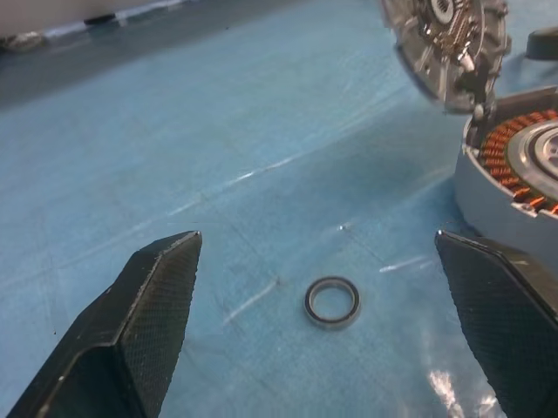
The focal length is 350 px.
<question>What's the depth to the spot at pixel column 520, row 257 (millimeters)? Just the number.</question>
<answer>73</answer>
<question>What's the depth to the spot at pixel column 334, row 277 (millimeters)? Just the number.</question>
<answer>133</answer>
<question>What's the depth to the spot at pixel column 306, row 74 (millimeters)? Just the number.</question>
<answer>277</answer>
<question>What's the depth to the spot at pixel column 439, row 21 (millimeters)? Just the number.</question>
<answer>137</answer>
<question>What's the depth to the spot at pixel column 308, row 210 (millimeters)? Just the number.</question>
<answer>164</answer>
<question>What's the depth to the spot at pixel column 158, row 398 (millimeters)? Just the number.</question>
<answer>71</answer>
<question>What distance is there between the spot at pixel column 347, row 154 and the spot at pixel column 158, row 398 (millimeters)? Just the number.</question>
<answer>154</answer>
